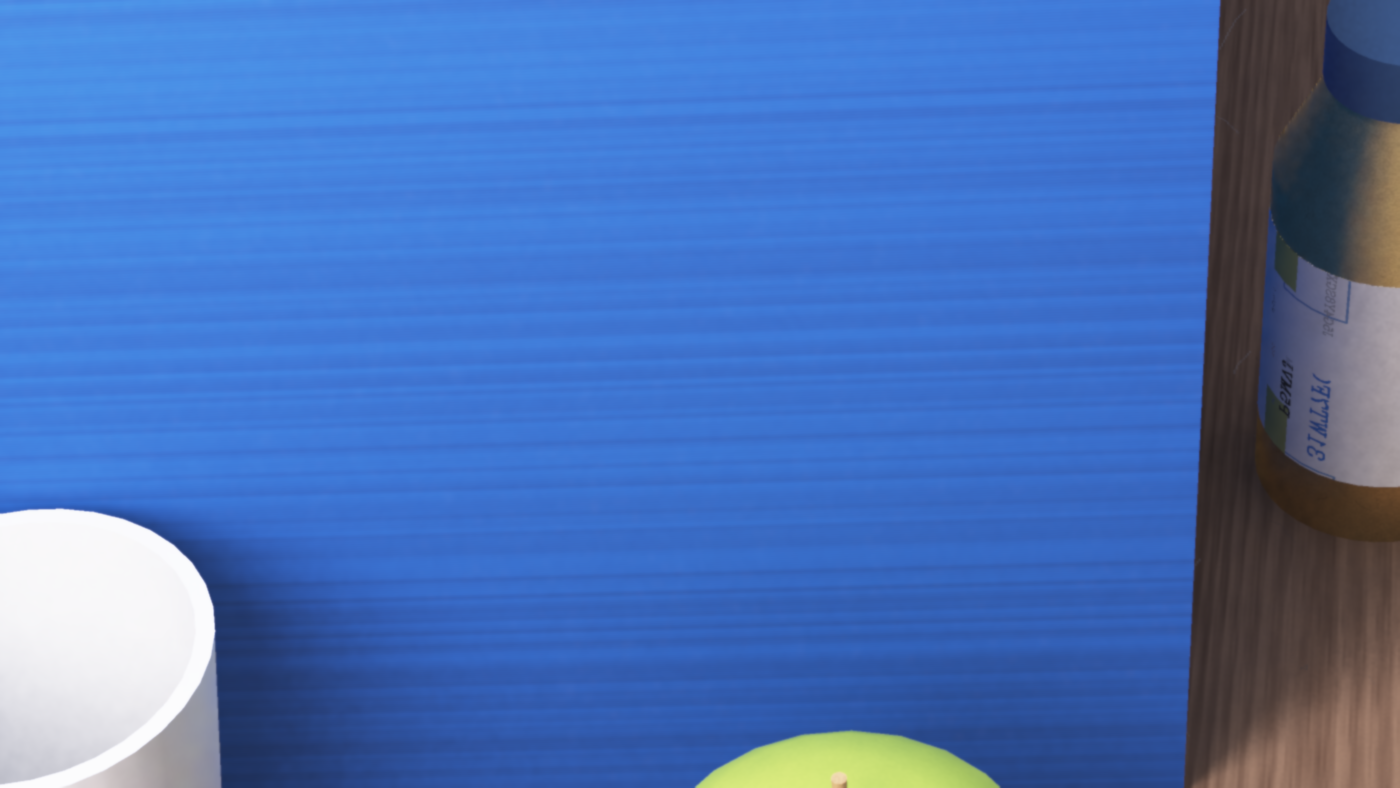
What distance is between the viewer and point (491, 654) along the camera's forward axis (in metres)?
0.64

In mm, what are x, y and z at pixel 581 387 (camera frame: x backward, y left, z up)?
(-592, 20, 1)

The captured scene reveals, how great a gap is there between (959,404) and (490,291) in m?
0.08

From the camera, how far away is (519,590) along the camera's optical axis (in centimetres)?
62.4

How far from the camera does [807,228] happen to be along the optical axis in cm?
56.8

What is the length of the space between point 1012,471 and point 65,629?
0.545 feet

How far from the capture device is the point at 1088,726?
2.114 ft

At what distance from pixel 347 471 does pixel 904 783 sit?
11.1cm

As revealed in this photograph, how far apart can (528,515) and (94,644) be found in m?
0.08

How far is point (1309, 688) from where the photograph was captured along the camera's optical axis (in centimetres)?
67.3

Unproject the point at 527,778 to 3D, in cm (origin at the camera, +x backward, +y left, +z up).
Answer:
(-65.7, 3.2, -7.1)

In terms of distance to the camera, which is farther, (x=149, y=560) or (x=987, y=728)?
(x=987, y=728)

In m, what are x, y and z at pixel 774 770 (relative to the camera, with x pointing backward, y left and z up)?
(-0.575, -0.012, -0.061)

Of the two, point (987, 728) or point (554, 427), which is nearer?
point (554, 427)

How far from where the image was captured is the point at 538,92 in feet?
1.81

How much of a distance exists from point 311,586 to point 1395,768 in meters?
0.20

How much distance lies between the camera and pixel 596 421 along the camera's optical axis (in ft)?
1.96

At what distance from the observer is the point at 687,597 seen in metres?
0.62

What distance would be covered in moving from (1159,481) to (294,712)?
0.16 m

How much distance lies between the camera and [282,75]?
550 mm
